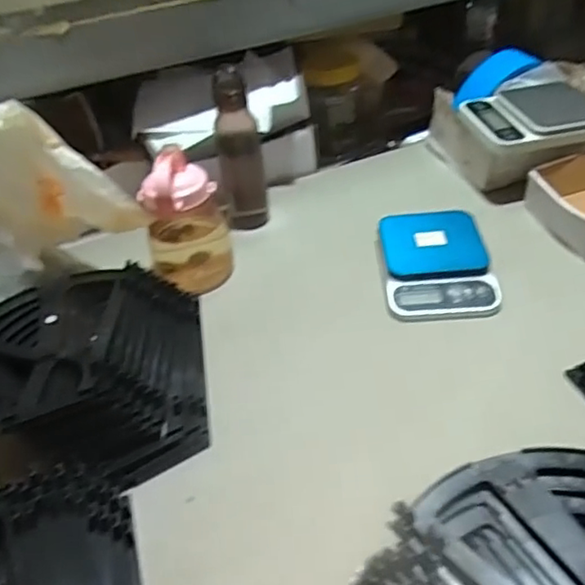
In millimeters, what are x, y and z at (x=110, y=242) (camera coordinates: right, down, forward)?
(-281, -78, 923)

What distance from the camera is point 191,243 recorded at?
87.7 cm

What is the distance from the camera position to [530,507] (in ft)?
1.64

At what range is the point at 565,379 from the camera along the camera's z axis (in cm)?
69.5

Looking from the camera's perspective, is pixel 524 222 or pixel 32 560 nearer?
pixel 32 560

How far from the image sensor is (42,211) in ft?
2.65

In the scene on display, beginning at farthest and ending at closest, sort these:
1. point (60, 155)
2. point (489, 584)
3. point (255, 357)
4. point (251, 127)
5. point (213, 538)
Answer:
point (251, 127)
point (255, 357)
point (60, 155)
point (213, 538)
point (489, 584)

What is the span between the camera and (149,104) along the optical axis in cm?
97.7

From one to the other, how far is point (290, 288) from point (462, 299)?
9.81 inches

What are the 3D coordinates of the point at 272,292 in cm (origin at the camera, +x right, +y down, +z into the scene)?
(-3.0, -0.1, 88.7)

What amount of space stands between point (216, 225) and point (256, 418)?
0.30 meters

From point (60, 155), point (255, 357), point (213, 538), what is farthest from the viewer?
point (255, 357)

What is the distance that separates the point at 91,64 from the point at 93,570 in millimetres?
688

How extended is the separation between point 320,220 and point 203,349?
1.094 feet

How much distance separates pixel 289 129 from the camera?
3.462 ft

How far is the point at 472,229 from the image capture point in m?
0.87

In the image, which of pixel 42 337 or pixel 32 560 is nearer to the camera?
pixel 32 560

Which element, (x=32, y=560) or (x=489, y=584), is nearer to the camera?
(x=489, y=584)

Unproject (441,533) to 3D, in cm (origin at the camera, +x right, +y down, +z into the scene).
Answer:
(12.3, 19.9, 49.5)

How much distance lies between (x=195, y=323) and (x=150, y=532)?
0.29 metres

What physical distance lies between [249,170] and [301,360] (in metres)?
0.33

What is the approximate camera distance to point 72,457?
2.021 ft

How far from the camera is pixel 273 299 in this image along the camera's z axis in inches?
34.47
